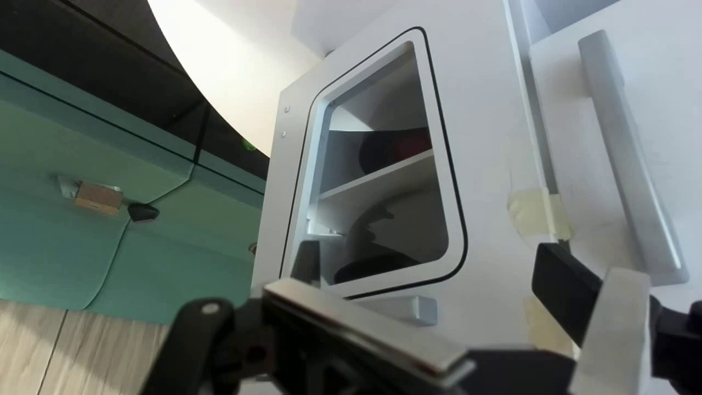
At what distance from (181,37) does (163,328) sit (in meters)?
1.92

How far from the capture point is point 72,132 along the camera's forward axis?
1247 mm

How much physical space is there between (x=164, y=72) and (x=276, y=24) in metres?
1.23

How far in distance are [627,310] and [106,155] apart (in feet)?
5.10

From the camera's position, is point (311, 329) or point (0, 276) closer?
point (311, 329)

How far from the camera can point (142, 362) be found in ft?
6.32

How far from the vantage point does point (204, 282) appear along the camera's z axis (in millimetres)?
2065

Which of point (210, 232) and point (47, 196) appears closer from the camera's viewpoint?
point (47, 196)

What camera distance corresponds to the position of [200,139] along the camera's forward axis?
1597 millimetres

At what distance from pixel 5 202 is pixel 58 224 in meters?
0.18

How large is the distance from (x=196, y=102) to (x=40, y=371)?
1.26 meters

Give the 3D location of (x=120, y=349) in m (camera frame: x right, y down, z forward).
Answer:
(-1.076, 0.698, 1.870)

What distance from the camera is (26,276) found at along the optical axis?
5.030ft

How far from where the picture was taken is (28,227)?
1.52 metres

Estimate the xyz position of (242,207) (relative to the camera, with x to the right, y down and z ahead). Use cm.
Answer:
(-45.9, 3.4, 167.9)

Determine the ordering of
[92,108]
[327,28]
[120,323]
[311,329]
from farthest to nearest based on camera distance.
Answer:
1. [120,323]
2. [92,108]
3. [327,28]
4. [311,329]

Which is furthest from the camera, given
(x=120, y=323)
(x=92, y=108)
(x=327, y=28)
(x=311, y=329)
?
(x=120, y=323)

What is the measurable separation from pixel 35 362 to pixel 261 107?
1751 millimetres

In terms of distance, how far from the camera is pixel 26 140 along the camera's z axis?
4.201ft

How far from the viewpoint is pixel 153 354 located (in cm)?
196.7

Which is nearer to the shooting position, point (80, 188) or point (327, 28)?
point (327, 28)

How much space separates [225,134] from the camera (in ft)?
5.64

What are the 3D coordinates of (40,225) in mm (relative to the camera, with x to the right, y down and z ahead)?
(-1195, 99, 1544)
